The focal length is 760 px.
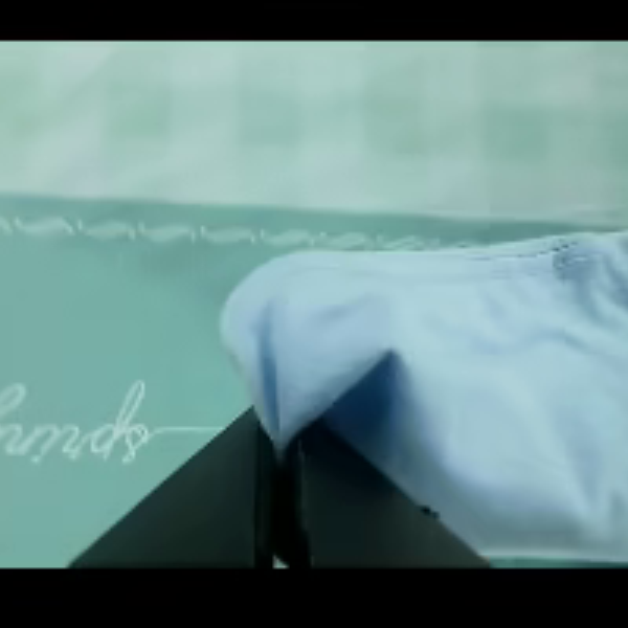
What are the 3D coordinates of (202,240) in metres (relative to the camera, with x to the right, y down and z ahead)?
(-0.063, -0.042, 0.426)

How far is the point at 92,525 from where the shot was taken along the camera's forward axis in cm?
39.1

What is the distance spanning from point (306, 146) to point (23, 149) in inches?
6.37

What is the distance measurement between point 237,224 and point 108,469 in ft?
0.501

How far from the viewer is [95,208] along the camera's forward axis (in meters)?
0.421

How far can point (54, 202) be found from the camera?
1.373 feet

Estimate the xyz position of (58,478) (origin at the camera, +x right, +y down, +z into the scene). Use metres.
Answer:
(-0.134, 0.087, 0.392)

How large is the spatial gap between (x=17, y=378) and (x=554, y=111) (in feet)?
1.172

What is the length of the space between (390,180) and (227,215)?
100 millimetres

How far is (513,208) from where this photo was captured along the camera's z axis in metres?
0.458

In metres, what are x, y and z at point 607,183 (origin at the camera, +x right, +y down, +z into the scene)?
(0.181, -0.080, 0.471)

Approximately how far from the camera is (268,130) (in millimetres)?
447

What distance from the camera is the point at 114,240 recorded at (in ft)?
1.376

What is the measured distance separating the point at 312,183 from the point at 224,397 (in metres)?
0.135

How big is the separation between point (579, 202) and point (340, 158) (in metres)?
0.149

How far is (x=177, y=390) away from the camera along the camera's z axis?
408 mm

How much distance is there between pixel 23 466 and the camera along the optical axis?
391 millimetres

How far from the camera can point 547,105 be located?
18.79 inches
